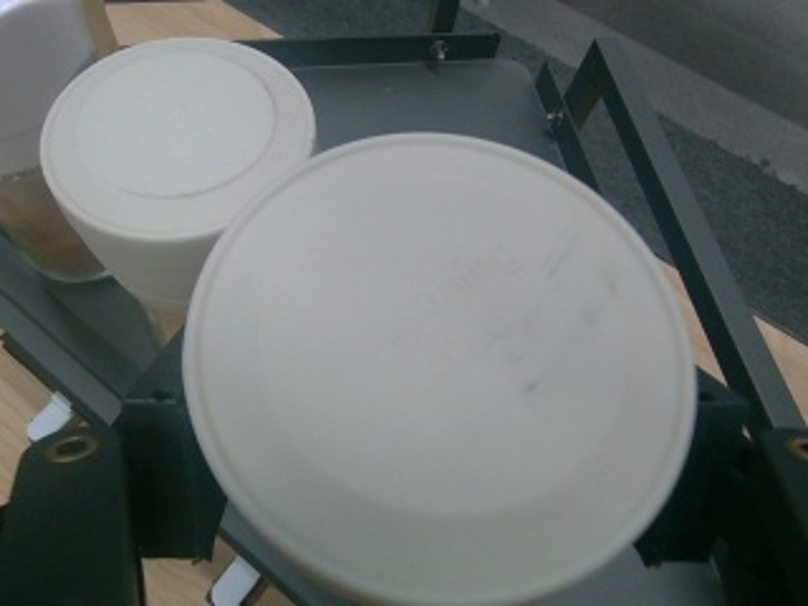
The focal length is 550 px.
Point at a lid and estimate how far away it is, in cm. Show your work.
Pixel: (440, 369)
Opposite edges: (185, 368), (693, 368)
Apparent size = 693 − 185 = 508 px
Actual size ≈ 6.4 cm
Depth = focal length × actual size ÷ apparent size = 550 × 6.4 ÷ 508 = 6.9 cm
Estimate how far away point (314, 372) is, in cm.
6.9
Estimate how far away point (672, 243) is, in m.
0.207
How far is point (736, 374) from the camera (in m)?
0.187
